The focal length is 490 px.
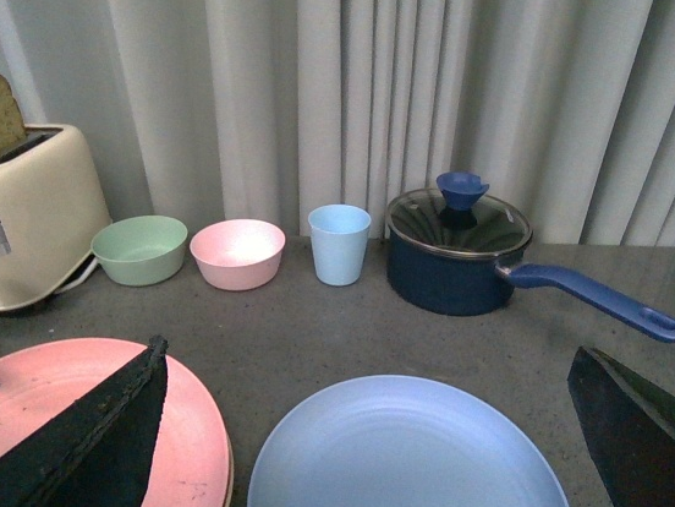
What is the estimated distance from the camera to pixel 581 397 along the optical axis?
0.322ft

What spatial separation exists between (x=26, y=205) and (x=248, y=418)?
1.094 feet

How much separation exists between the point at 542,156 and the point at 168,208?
20.93 inches

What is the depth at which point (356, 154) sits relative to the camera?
63.8 cm

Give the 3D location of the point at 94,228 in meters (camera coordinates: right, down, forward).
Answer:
(-0.326, -0.034, 0.642)

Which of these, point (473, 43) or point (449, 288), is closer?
point (449, 288)

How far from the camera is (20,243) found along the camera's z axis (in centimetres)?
50.8

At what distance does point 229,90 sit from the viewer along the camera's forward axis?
0.588 meters

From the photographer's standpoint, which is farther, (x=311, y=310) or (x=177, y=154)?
(x=177, y=154)

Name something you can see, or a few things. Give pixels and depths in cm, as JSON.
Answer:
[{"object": "light blue plate", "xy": [409, 465], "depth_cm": 38.7}]

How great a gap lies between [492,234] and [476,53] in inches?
8.95

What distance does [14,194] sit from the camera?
495 mm

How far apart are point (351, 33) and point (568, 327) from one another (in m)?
0.413

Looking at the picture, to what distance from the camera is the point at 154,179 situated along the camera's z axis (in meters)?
0.670

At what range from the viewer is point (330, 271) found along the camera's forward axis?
1.953ft

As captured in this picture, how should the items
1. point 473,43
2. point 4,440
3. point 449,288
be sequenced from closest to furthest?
point 4,440 < point 449,288 < point 473,43

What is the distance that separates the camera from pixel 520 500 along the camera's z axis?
14.05 inches

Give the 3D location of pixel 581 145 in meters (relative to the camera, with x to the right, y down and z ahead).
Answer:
(0.312, -0.139, 0.626)
